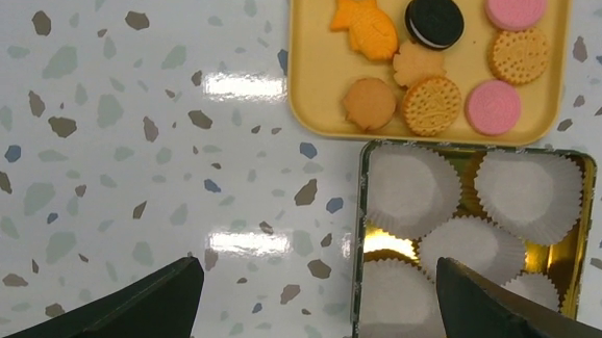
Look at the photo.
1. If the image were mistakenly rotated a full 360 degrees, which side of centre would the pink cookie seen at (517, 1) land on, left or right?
right
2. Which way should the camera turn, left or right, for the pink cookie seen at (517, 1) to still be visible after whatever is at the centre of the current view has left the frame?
right
